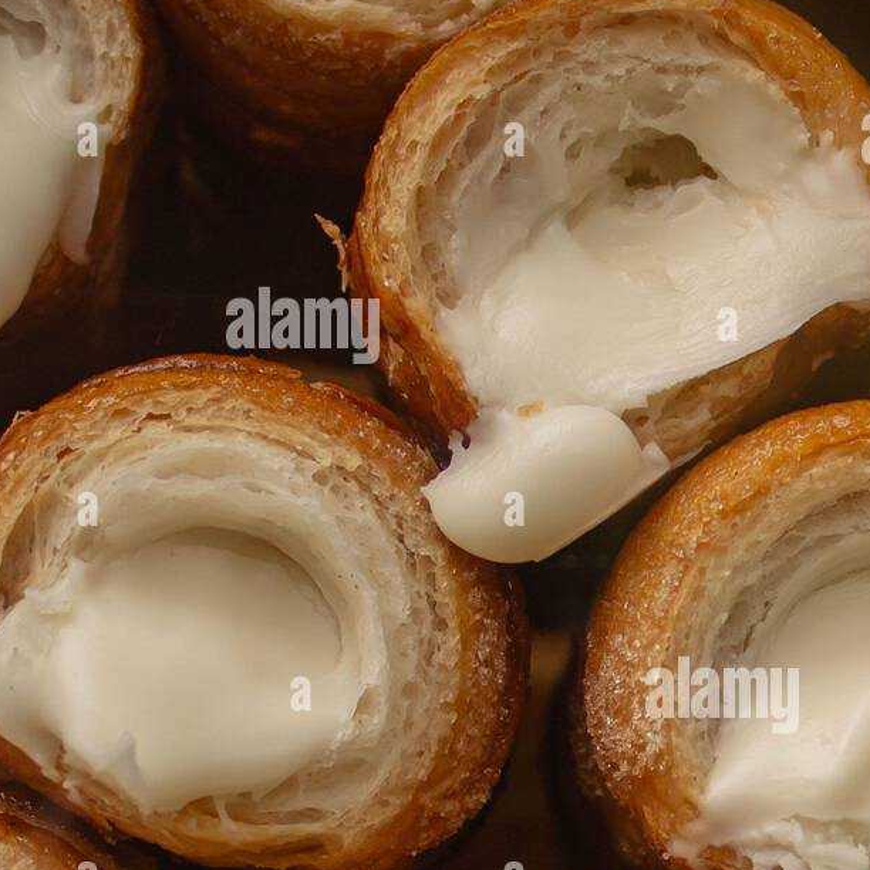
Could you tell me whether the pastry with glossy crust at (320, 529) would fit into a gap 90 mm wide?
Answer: Yep.
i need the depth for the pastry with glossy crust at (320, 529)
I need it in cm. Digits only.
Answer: 17.3
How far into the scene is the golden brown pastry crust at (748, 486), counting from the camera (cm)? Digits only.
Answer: 17.3
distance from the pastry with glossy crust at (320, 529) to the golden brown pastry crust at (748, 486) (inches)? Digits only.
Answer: 1.3
